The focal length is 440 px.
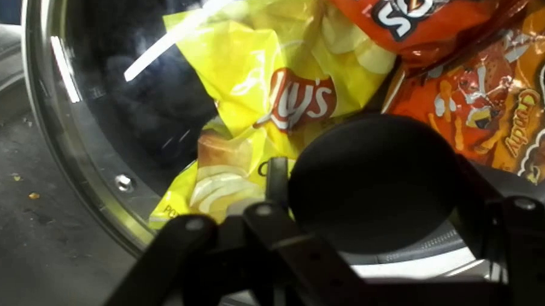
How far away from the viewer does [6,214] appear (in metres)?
0.527

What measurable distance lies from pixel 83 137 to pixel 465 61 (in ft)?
0.622

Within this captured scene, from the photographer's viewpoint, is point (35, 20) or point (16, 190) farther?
point (16, 190)

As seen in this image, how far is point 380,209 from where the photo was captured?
0.488 ft

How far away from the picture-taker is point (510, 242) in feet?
0.328

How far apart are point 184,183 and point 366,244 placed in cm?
12.1

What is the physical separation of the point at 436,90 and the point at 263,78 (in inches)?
3.59

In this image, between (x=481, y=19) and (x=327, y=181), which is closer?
(x=327, y=181)

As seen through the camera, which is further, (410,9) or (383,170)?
(410,9)

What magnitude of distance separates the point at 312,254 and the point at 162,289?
0.107 feet

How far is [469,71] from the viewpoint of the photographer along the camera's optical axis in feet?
0.699

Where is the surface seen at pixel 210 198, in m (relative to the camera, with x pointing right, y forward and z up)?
(-0.032, 0.231, -0.023)

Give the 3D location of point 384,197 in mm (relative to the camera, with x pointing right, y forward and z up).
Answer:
(38, 148, -15)

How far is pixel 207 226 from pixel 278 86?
4.07 inches

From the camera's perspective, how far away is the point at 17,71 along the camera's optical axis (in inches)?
11.92

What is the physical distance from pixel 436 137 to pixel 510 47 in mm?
92

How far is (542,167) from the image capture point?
0.700 feet

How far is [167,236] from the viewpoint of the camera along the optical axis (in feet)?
0.370

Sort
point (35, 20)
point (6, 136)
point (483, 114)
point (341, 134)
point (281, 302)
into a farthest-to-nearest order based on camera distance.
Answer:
point (6, 136), point (483, 114), point (35, 20), point (341, 134), point (281, 302)

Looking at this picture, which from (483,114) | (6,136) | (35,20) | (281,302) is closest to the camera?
(281,302)

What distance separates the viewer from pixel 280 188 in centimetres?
13.9

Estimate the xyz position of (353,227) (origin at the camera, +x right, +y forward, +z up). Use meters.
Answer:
(0.028, 0.151, -0.025)

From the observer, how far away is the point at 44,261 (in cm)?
56.5
